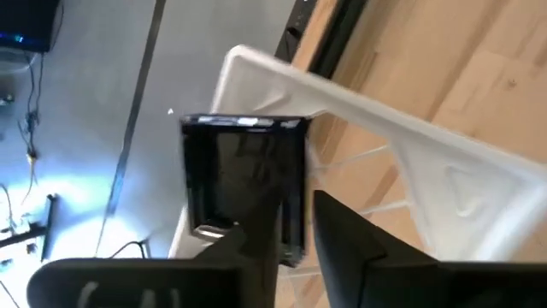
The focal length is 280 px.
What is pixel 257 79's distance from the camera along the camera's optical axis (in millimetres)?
132

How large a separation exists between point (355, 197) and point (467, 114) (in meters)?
0.113

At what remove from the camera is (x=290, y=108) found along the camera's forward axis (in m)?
0.131

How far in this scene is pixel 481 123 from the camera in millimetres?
209

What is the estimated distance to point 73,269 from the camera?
0.034 m

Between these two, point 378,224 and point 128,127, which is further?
point 128,127

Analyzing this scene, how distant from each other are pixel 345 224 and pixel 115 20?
6.559 feet

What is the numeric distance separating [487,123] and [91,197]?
238.7 centimetres

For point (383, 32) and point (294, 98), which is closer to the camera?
point (294, 98)

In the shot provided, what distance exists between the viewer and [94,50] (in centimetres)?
176.2

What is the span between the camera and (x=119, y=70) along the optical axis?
166.7 cm

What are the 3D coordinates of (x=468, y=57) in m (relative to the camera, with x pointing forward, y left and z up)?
(0.207, -0.146, 0.075)

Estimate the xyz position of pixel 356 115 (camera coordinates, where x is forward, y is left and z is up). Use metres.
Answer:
(0.112, -0.033, 0.017)

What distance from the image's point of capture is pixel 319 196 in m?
0.098

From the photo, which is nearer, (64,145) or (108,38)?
(108,38)

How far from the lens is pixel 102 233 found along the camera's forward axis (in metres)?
2.023

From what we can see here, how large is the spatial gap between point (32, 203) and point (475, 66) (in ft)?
11.027
